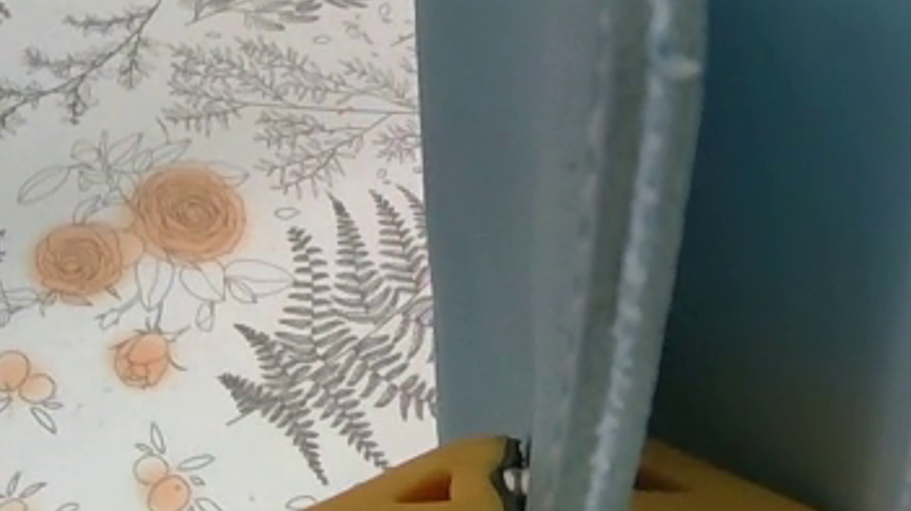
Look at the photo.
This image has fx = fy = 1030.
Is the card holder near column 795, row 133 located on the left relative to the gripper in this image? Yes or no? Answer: No.
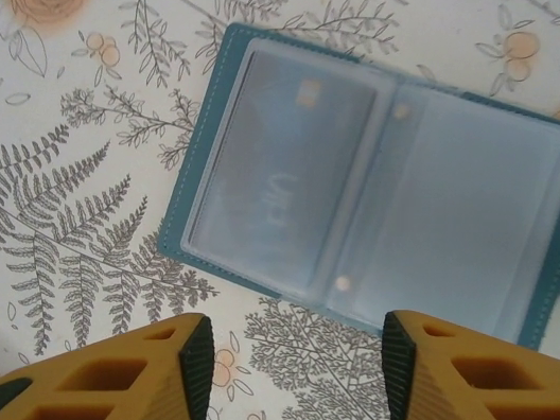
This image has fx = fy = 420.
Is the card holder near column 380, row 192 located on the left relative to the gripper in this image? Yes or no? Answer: No.
